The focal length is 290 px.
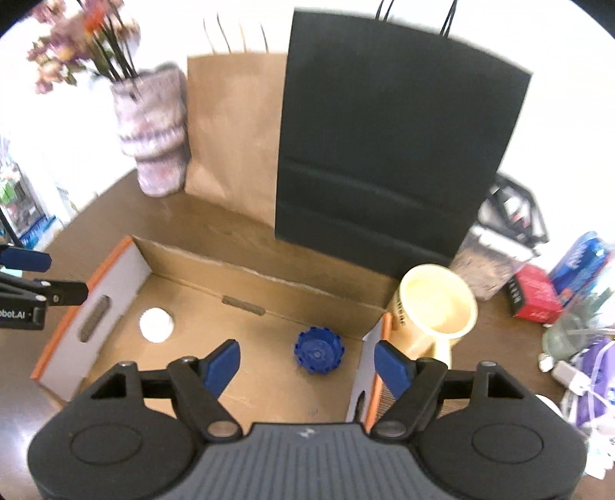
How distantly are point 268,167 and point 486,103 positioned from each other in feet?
0.976

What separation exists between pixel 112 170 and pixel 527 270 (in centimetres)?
103.7

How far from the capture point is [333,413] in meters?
0.278

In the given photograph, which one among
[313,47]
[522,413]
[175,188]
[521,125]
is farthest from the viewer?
[175,188]

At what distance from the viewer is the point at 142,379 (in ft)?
0.268

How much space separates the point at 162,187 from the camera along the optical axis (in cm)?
47.8

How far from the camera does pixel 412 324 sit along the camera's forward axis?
0.905ft

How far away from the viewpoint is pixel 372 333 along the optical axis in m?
0.308

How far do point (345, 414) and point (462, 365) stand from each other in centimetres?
17.0

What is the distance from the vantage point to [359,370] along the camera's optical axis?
303 mm

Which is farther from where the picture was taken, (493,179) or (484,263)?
(484,263)

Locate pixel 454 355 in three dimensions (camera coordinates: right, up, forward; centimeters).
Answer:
(19.1, -10.2, 32.9)

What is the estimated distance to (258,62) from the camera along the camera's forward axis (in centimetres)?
29.6

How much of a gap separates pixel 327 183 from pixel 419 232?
130 mm

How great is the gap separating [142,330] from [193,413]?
300 millimetres

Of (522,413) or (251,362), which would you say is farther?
(251,362)

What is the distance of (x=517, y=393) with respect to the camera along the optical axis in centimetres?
6.6

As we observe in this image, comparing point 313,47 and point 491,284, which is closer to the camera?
point 313,47

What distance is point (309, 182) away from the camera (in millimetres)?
354

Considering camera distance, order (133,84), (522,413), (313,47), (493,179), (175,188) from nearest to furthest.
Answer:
1. (522,413)
2. (313,47)
3. (493,179)
4. (133,84)
5. (175,188)

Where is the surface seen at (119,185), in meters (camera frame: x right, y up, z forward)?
(-0.424, 0.206, 0.516)

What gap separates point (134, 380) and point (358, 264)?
368 mm

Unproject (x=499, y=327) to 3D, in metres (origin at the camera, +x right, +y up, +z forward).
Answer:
(0.289, -0.077, 0.360)
